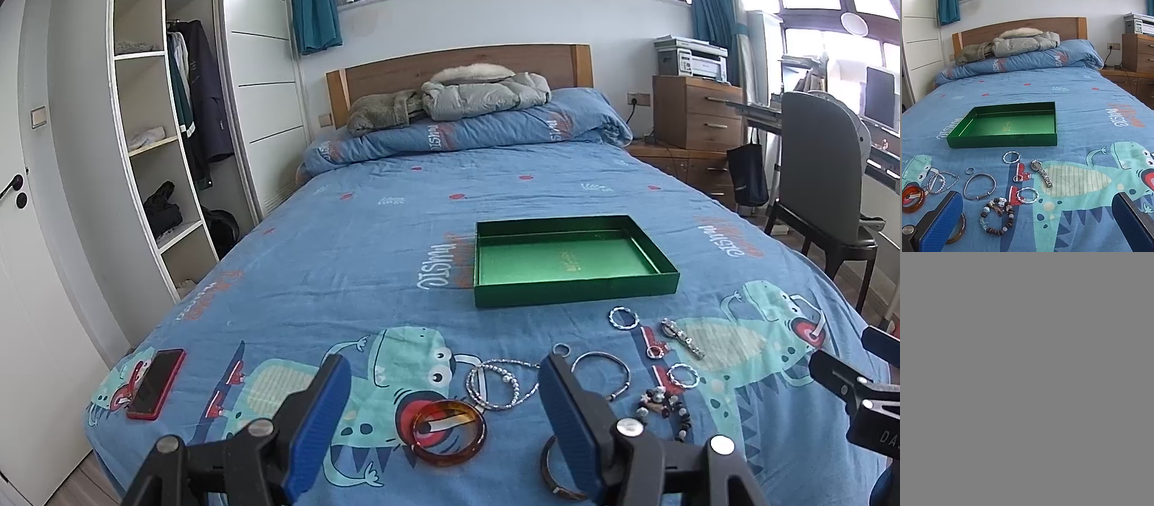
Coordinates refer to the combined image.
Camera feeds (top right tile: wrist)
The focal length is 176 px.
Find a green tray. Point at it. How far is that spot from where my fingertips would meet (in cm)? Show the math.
Where the fingertips would meet: pixel (1039, 189), depth ≈ 12.9 cm
Green tray: pixel (1004, 142), depth ≈ 43.1 cm
Forward = object depth - fingertip depth = 43.1 - 12.9 = 30.2 cm
Right of the fingertips ≈ -8.3 cm
Down from the fingertips ≈ -3.4 cm
Distance = sqrt(forward^2 + right^2 + down^2) = sqrt(30.2^2 + (-8.3)^2 + (-3.4)^2) = 31.5 cm
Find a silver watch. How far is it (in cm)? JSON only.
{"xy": [1041, 172], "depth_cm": 35.5}
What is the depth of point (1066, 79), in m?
1.05
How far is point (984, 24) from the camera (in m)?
1.67
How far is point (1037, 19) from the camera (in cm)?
160.3
